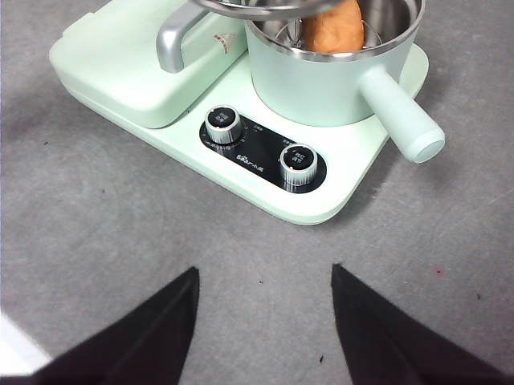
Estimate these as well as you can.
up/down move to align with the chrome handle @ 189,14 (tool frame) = up: 104 mm
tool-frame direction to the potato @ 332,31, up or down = up
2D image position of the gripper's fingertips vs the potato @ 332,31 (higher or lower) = lower
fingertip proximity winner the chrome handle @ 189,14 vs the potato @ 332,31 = the potato
